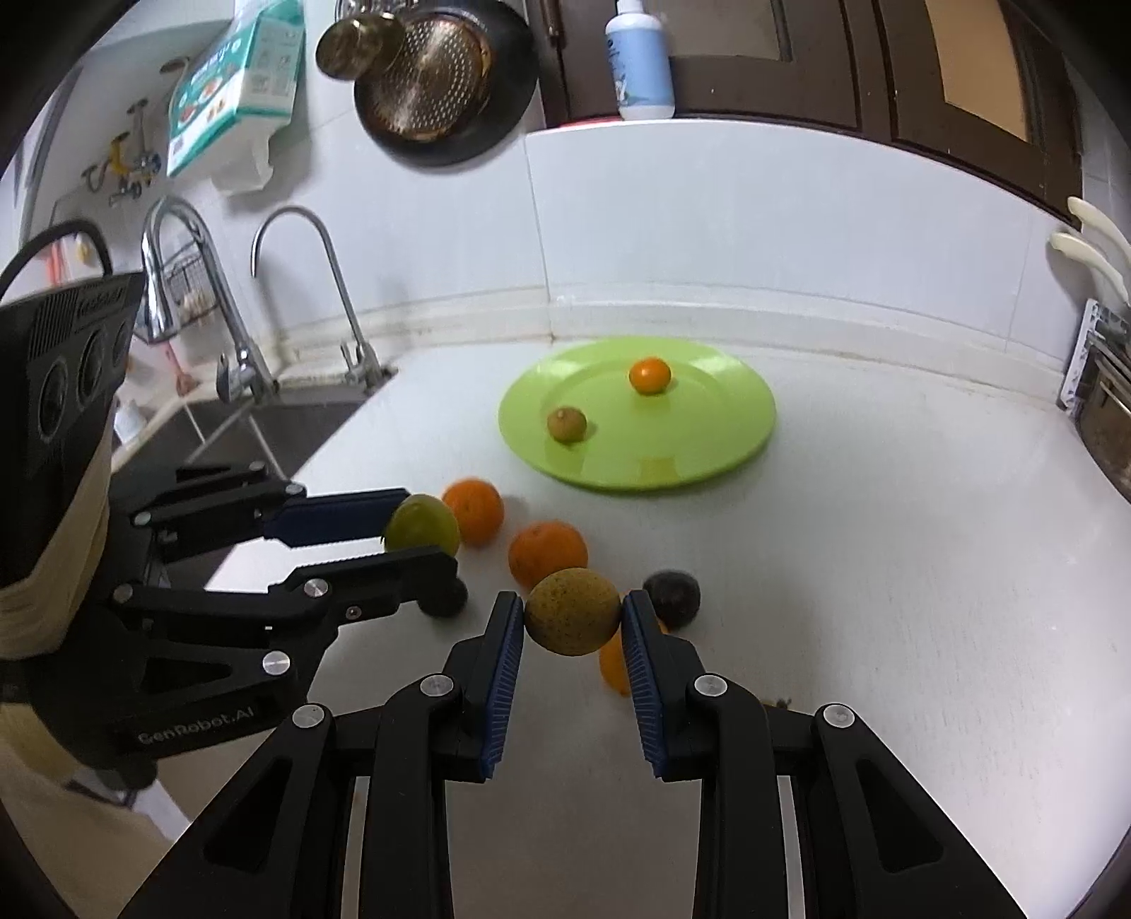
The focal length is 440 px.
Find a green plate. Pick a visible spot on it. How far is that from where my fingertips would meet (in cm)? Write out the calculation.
Where the fingertips would meet: pixel (575, 604), depth ~ 12.9 cm
Green plate: pixel (707, 452), depth ~ 27.8 cm
Ahead = object depth - fingertip depth = 27.8 - 12.9 = 14.9 cm
Right of the fingertips ~ 8.9 cm
Down from the fingertips ~ -5.8 cm
Total distance = sqrt(ahead**2 + right**2 + down**2) = sqrt(14.9**2 + 8.9**2 + (-5.8)**2) = 18.3 cm
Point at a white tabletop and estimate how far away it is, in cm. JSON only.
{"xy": [884, 565], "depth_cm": 20.3}
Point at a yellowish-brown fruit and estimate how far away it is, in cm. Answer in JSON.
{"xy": [573, 611], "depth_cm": 10.9}
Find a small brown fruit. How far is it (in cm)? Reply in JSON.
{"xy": [566, 424], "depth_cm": 30.2}
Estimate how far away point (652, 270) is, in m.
0.411
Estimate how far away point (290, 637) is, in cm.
8.4
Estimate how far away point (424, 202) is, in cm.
40.7
